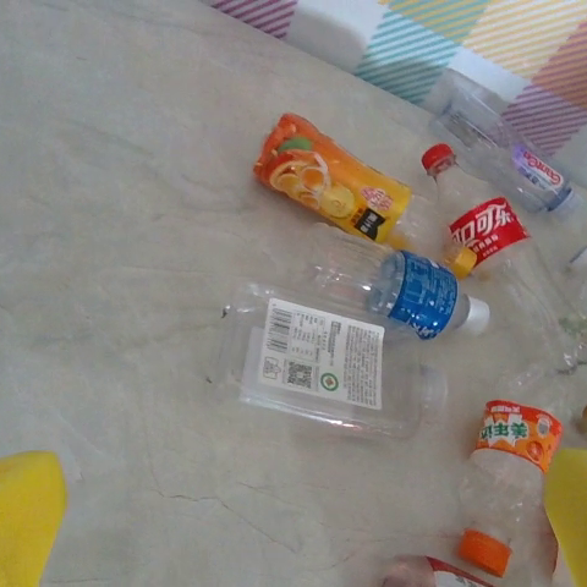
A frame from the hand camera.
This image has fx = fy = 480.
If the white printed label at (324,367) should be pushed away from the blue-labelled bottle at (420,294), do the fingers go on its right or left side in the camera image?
Right

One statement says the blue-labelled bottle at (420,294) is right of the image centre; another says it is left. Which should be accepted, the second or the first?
The first

